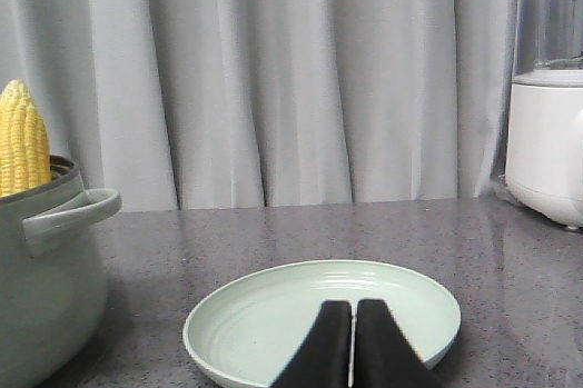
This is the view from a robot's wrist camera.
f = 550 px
To place the pot at (51, 275) at the white plate at (241, 334), which direction across the image would it travel, left or right? -> right
Considering only the image's vertical axis, to reach the white plate at (241, 334), which way does the pot at (51, 275) need to move? -> down
